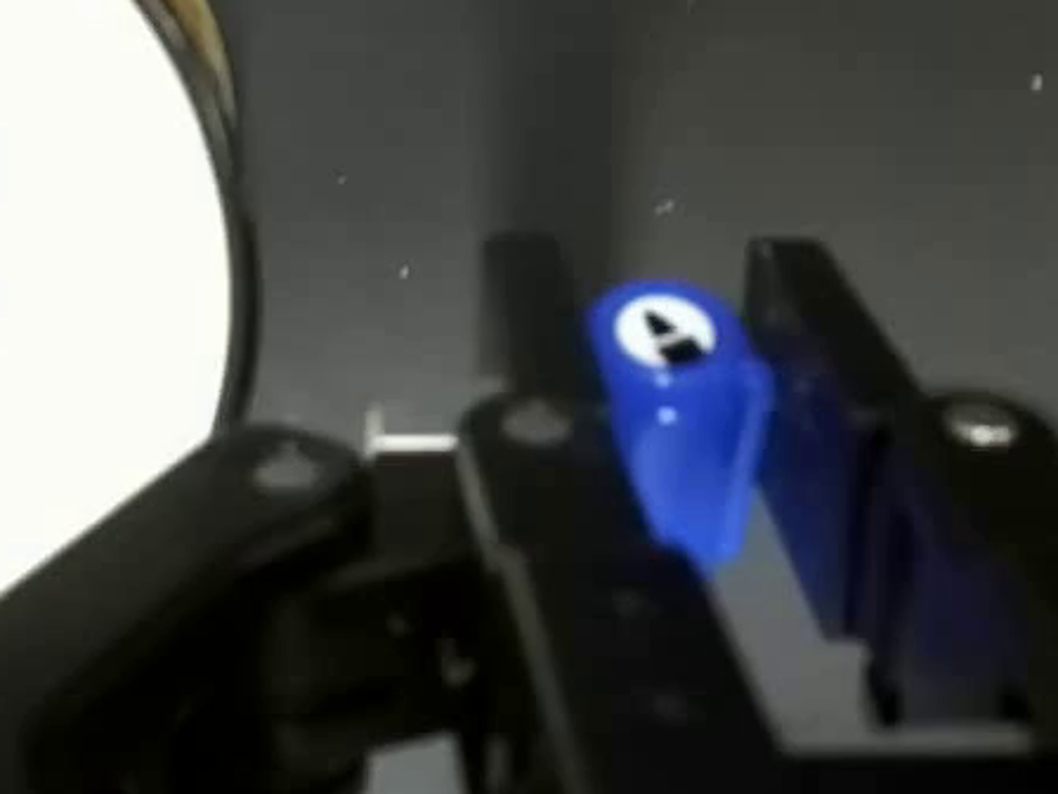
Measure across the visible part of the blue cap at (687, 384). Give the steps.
Physical span ≈ 2.6 cm
Edge pixels: (662, 282), (729, 555)
Apparent span = √((729 - 662)² + (555 - 282)²) = 281 px
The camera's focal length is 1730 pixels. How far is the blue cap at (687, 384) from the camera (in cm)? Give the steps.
Distance = focal length × physical span / apparent span = 1730 × 2.6 / 281 = 16.0 cm
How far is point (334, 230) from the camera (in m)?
0.246
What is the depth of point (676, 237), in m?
0.248
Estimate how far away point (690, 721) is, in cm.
8.8
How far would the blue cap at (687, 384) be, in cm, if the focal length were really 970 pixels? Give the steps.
Distance = focal length × physical span / apparent span = 970 × 2.6 / 281 = 9.0 cm
